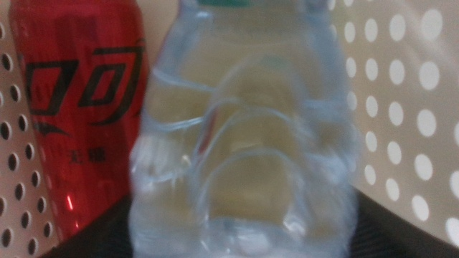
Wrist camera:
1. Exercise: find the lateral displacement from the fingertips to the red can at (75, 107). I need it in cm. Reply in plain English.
To be in line with the red can at (75, 107), the fingertips should slide 8.1 centimetres to the left.
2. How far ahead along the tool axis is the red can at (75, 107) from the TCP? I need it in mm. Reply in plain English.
Moving straight along its axis, the tool tip reaches the level of the red can at (75, 107) after 56 millimetres.
